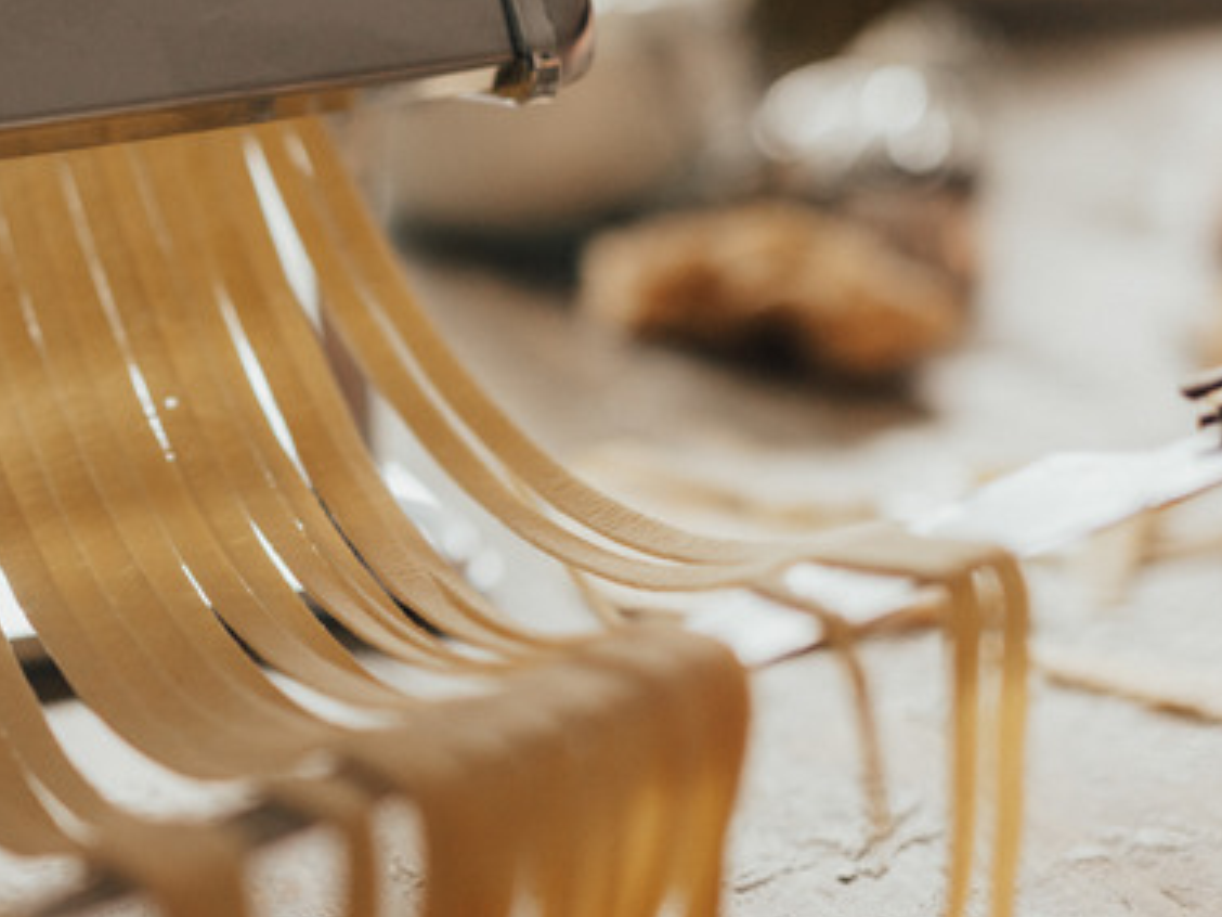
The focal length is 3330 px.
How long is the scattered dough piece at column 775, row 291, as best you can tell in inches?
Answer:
About 4.7in, I think.
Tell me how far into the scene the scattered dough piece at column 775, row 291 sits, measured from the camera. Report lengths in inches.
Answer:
40.5in.
